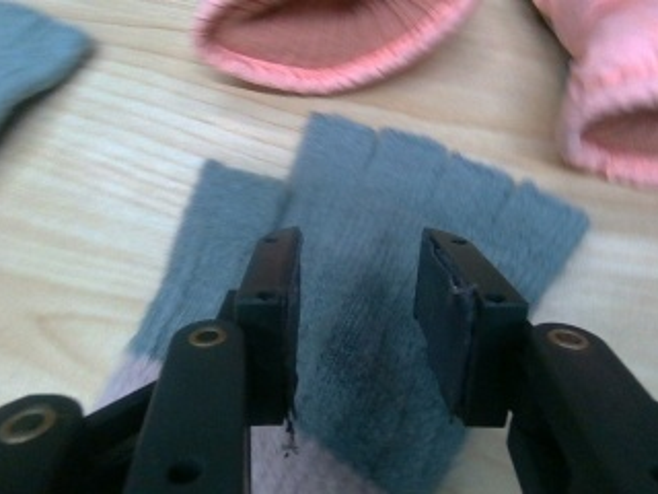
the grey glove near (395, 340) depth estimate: 10.4 centimetres
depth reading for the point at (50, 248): 14.5 centimetres
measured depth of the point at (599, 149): 14.6 centimetres
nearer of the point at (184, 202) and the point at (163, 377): the point at (163, 377)
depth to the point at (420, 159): 14.0 centimetres
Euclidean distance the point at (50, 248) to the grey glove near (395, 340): 11.8 centimetres
